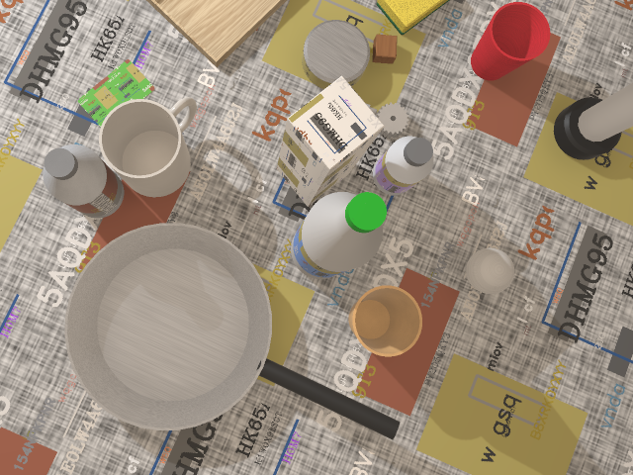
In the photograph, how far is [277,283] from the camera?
75.6cm

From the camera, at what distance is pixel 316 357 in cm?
75.0

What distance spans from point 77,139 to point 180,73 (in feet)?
0.513

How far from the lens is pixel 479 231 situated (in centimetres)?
79.4

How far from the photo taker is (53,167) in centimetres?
58.6

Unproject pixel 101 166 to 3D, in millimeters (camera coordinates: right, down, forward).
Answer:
(-233, -76, 637)

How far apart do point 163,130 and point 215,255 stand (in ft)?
0.568

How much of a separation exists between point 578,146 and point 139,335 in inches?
23.61

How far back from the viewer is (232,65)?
0.783m

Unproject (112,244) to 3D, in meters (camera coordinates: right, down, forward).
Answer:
(-0.241, 0.009, 0.695)

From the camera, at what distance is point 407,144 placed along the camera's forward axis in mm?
671

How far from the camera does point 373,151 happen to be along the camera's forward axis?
0.790 meters

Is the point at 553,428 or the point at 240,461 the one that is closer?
the point at 240,461

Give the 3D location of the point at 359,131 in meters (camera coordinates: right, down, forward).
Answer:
(0.040, -0.101, 0.574)

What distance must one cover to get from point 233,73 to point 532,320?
19.65 inches

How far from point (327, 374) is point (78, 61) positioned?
511 mm

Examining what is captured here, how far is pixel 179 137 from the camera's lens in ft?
2.137

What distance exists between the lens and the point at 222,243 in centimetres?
71.6

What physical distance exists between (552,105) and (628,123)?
0.418 feet
